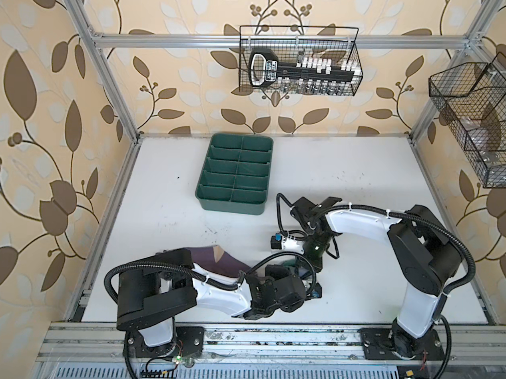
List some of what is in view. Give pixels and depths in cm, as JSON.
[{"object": "aluminium base rail", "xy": [70, 354], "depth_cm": 73.6}, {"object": "green divided plastic tray", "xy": [232, 179], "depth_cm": 100.6}]
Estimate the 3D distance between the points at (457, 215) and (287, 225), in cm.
62.4
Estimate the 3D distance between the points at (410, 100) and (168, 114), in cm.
94.4
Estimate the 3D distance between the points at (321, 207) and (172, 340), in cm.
44.1
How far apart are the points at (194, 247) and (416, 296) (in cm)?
61.2
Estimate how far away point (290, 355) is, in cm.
74.3
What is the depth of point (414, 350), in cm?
65.7
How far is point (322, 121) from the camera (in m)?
1.21
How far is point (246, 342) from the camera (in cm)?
76.2
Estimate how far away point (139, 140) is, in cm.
124.9
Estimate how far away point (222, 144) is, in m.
1.11
